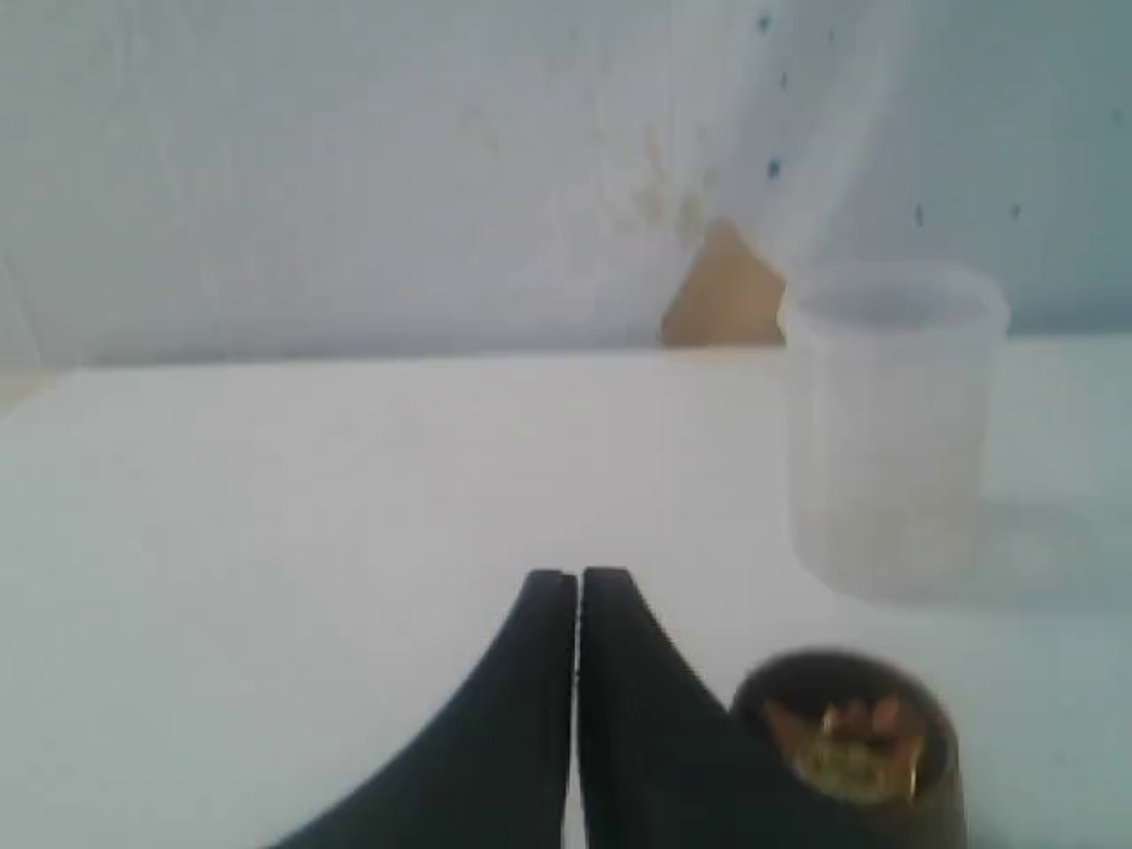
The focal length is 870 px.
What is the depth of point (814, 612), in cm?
42.8
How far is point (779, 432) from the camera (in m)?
0.594
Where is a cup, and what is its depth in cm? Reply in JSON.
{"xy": [894, 344], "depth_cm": 37.5}
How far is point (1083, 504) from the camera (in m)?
0.489
